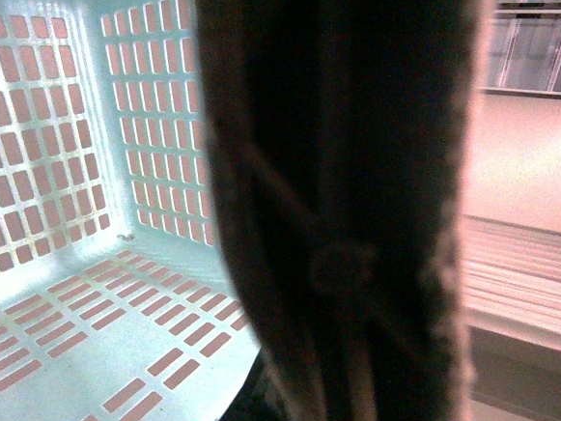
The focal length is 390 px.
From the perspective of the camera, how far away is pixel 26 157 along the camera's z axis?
268 millimetres

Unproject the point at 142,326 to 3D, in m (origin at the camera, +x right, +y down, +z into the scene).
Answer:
(-0.093, 0.078, 0.254)

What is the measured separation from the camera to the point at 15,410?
20.3 centimetres

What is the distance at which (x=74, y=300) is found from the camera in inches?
10.88

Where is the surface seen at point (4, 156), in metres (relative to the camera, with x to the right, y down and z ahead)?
(-0.188, -0.036, 0.258)

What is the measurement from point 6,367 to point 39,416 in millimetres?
47

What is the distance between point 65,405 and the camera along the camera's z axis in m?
0.21

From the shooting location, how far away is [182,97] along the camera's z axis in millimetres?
271

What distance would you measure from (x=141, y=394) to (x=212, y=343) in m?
0.05

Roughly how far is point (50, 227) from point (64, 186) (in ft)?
0.11

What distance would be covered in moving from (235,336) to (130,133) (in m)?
0.18

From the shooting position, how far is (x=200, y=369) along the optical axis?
0.23 meters

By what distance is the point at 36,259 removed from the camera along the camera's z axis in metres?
0.28

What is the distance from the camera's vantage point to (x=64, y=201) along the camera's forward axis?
0.963 ft

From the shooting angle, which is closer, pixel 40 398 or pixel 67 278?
pixel 40 398

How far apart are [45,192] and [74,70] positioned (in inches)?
3.63

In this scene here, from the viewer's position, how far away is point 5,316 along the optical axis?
0.866 feet

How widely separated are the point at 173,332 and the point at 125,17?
0.718ft

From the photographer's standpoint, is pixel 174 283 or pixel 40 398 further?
pixel 174 283

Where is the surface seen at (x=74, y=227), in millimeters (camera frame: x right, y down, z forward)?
(-164, 14, 304)
